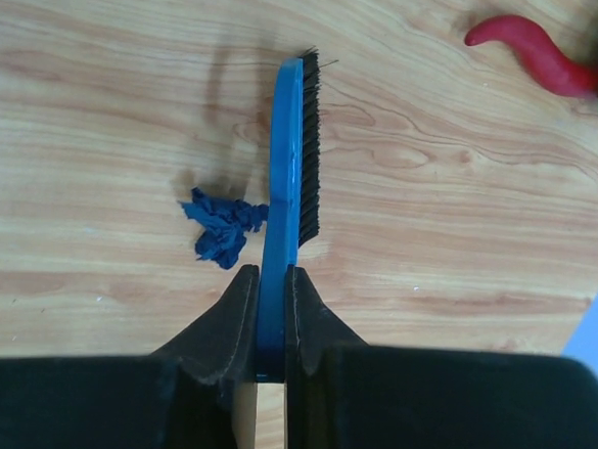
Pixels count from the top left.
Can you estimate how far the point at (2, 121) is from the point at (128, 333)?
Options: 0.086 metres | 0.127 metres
0.127 metres
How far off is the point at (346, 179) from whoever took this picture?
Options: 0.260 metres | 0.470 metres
0.260 metres
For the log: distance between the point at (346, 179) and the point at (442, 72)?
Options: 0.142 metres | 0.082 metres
0.082 metres
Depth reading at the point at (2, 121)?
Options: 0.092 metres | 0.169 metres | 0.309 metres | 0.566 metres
0.169 metres
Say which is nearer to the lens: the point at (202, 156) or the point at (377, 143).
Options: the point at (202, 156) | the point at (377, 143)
the point at (202, 156)
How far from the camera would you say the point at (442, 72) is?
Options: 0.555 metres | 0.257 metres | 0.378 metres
0.257 metres
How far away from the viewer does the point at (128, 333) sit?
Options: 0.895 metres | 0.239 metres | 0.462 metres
0.239 metres
